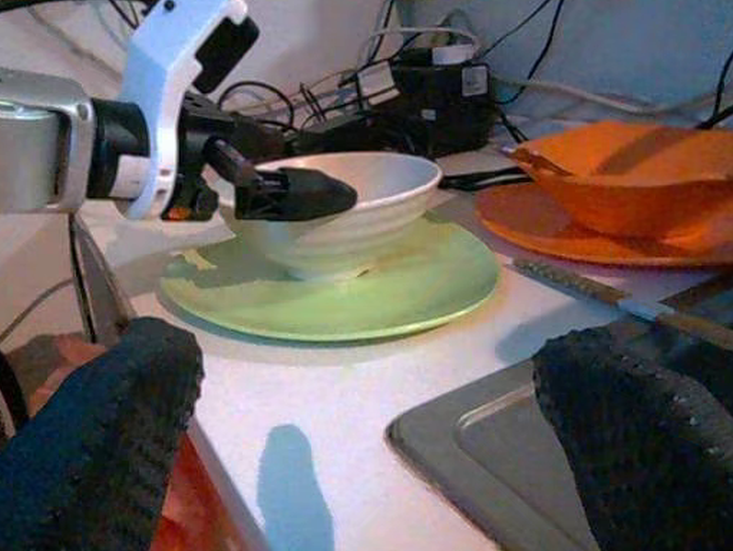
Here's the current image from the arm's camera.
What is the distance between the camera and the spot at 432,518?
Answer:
8.1 in
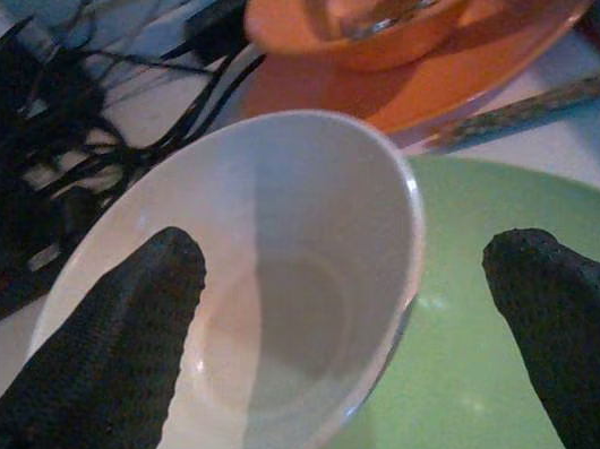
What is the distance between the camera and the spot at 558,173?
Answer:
8.0 in
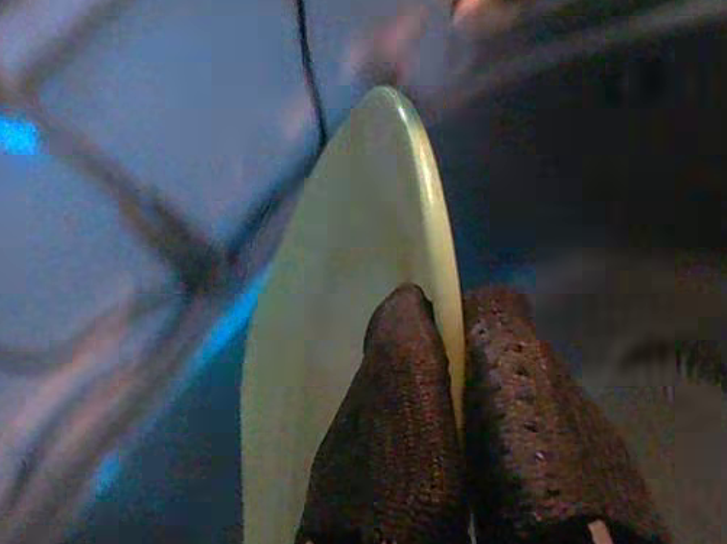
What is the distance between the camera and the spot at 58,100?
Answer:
17.0 in
